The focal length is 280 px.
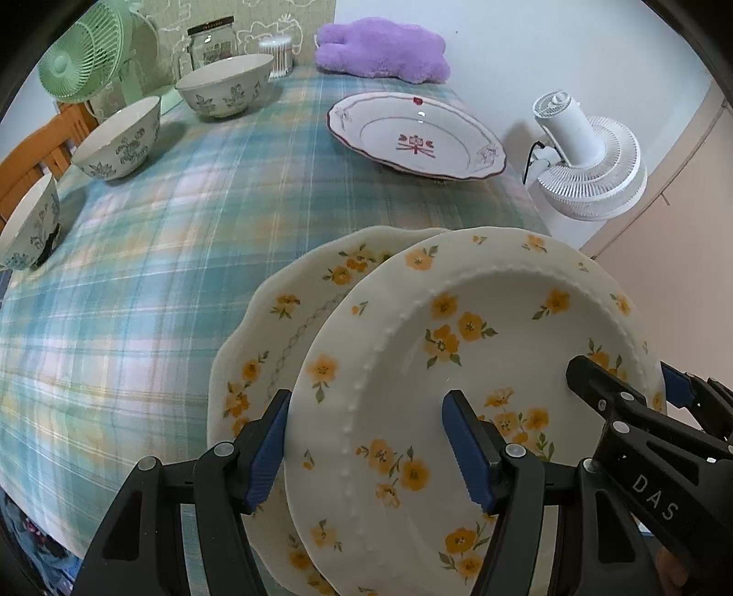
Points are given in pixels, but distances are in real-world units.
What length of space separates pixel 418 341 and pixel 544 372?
74mm

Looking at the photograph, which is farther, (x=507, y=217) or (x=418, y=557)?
(x=507, y=217)

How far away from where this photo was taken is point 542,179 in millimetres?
465

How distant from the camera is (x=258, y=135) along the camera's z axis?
0.233 meters

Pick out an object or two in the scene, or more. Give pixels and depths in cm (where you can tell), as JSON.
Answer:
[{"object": "green plaid cloth", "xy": [160, 228], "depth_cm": 17.7}, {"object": "glass jar", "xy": [213, 38]}, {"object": "green fan", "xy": [83, 55]}, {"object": "scalloped yellow-flower plate", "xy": [283, 321], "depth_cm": 13.2}, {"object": "cotton swab pot", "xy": [276, 50]}, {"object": "purple plush", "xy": [384, 50]}]

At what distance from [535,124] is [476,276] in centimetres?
69.5

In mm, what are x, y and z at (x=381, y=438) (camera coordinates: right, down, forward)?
(5, 48, 107)

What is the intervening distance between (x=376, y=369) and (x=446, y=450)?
55 millimetres

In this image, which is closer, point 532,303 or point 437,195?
point 532,303

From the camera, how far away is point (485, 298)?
121 millimetres

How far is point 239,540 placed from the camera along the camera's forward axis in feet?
0.140

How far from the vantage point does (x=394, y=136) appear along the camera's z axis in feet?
0.797

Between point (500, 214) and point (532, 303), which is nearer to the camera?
point (532, 303)

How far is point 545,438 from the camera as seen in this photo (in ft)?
0.389

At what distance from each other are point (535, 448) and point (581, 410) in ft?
0.111

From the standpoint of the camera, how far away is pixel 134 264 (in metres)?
0.162

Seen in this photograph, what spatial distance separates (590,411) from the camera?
11.2 cm

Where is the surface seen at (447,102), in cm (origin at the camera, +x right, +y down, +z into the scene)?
(11.7, -32.6, 31.7)
